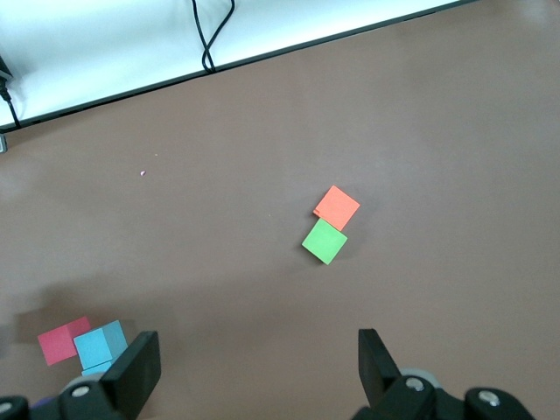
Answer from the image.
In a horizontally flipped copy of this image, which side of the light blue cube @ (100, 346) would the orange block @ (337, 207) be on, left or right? left
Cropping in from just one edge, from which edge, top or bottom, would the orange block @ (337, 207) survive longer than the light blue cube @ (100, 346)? bottom
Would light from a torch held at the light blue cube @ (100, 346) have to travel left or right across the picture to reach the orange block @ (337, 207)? right
